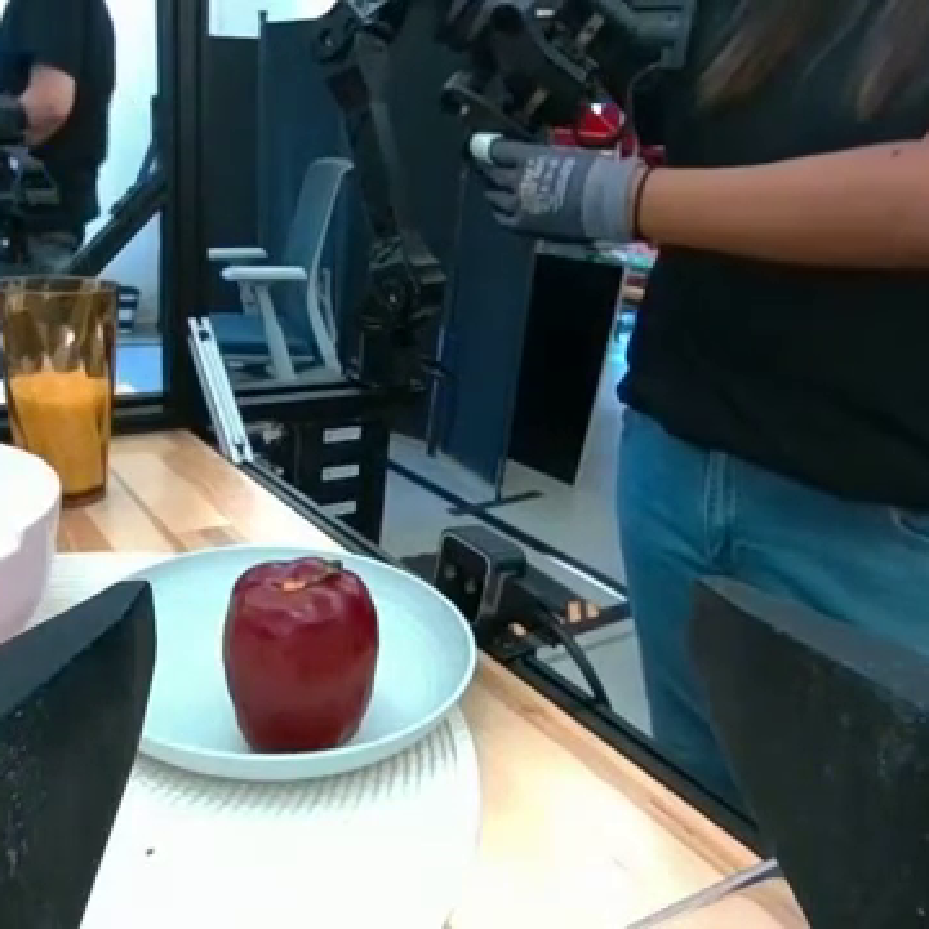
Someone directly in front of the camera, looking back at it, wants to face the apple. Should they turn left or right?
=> right
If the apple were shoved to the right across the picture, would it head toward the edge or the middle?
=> the middle
